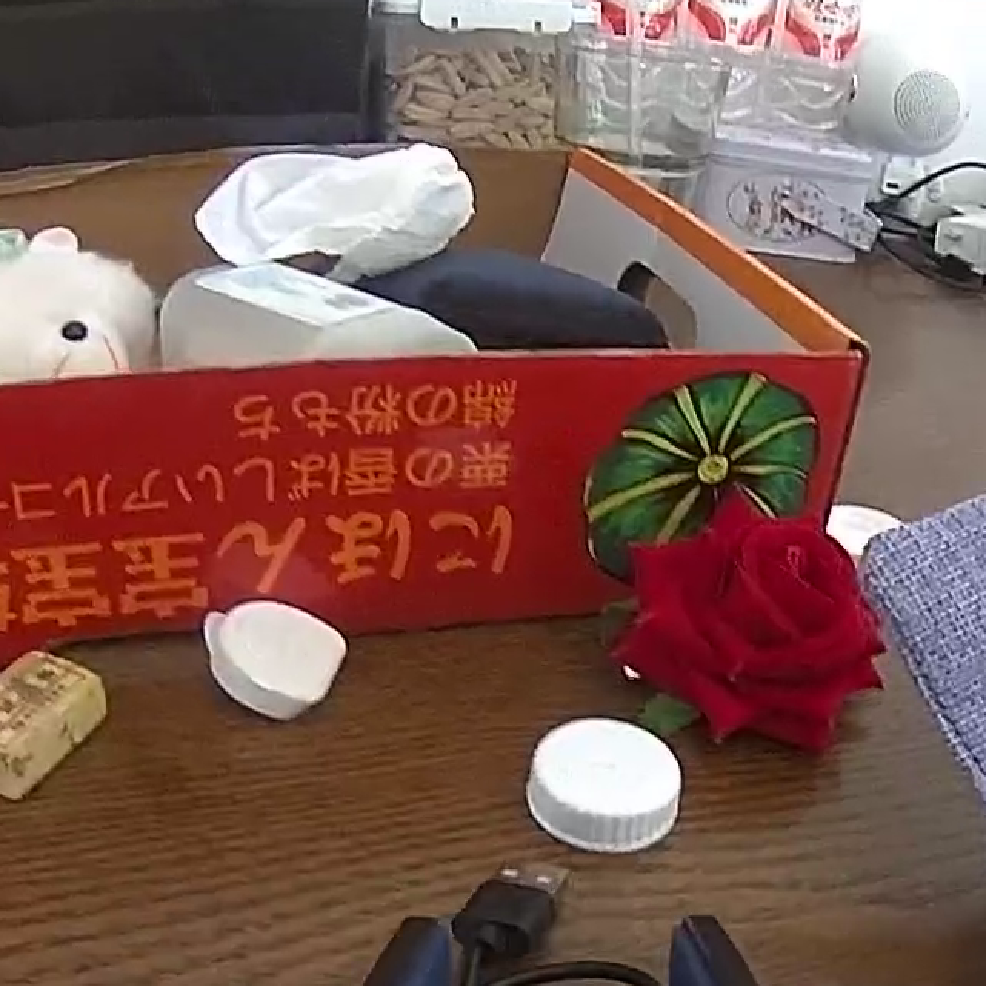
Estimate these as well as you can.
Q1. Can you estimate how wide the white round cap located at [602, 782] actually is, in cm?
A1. 2.9

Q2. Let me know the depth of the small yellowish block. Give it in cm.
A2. 20.9

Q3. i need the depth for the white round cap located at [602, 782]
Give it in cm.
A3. 22.3

